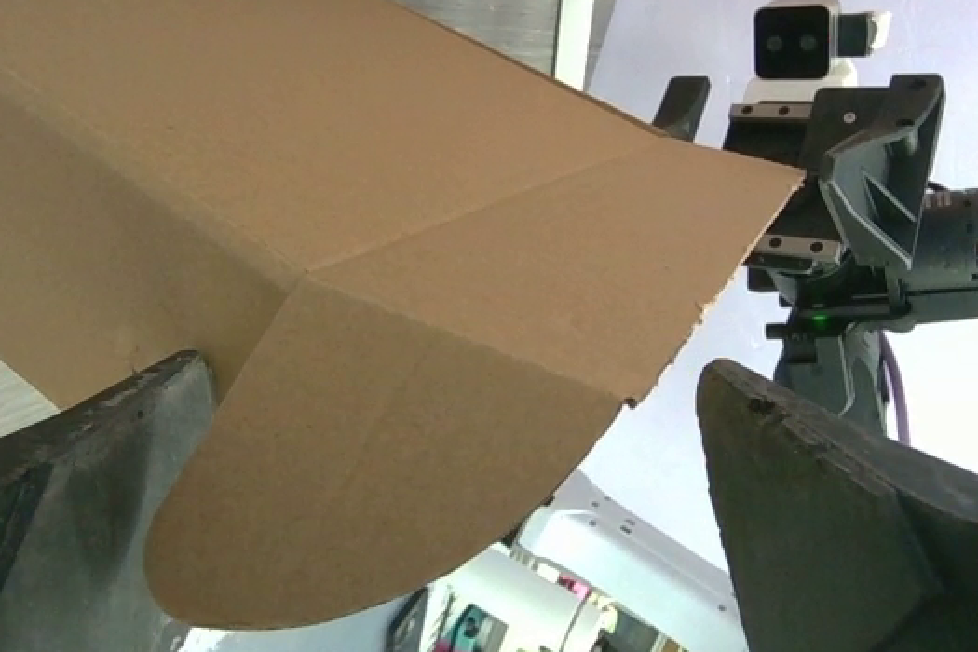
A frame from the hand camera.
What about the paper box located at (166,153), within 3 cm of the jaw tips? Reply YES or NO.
NO
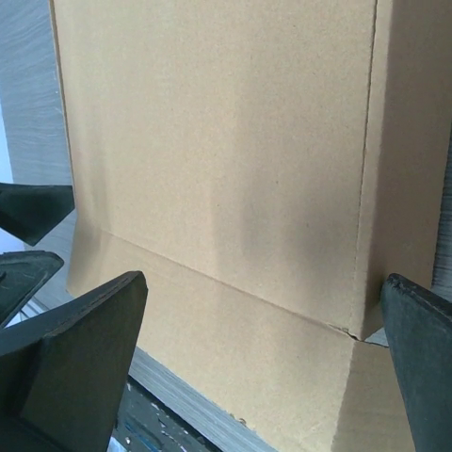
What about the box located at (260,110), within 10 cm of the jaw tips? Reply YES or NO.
YES
